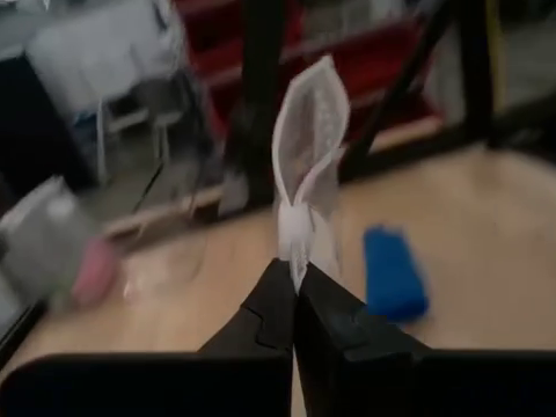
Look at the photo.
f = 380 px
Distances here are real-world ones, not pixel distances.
direct distance the spot at x=264, y=336–the spot at x=197, y=152 = 314.8 cm
the spot at x=358, y=268 camera depth = 41.8 cm
distance between the spot at x=31, y=247 and the spot at x=207, y=283 = 23.0 cm
closer: the spot at x=105, y=132 or the spot at x=207, y=283 = The spot at x=207, y=283
3D dist the spot at x=105, y=132 to the spot at x=358, y=268 = 462.9 cm
farther item, the spot at x=31, y=247 vs the spot at x=197, y=152 = The spot at x=197, y=152
the spot at x=519, y=197 observed depth = 44.6 cm
the spot at x=264, y=336 distance from viewpoint = 6.2 cm
